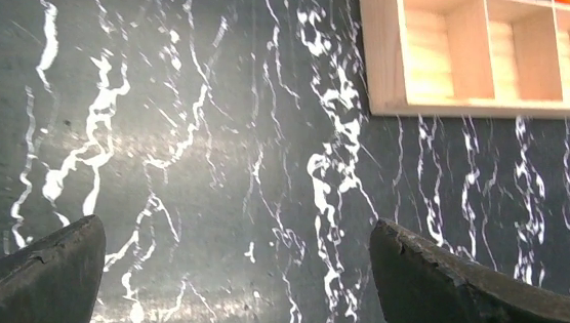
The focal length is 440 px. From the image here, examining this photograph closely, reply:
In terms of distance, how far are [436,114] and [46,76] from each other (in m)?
0.36

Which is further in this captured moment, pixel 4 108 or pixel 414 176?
pixel 414 176

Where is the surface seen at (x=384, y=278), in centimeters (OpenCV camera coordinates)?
(3.0, 3.6, 13.8)

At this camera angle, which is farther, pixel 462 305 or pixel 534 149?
pixel 534 149

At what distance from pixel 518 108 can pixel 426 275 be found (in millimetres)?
428

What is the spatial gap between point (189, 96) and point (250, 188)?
9.0 centimetres

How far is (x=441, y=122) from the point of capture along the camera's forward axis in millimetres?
485

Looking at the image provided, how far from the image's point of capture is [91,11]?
0.32 metres

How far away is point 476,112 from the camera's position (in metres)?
0.48

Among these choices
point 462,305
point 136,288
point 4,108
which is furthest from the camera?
point 136,288

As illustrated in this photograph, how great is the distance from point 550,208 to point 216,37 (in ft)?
1.48

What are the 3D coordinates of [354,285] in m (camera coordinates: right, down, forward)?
(0.062, 0.114, 0.409)

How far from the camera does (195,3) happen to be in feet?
1.19

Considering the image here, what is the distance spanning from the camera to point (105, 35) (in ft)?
1.06

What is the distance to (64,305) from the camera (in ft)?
0.36

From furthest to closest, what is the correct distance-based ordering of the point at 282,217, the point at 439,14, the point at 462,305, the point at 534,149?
the point at 534,149
the point at 439,14
the point at 282,217
the point at 462,305

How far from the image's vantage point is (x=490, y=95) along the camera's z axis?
1.495ft

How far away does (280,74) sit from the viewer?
0.39 metres

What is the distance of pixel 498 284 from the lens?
93 mm

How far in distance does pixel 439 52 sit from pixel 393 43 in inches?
4.07

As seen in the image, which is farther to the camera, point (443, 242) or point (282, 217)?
point (443, 242)

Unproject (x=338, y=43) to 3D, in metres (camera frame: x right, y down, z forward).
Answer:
(0.050, -0.111, 0.429)

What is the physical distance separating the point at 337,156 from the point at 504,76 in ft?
0.83
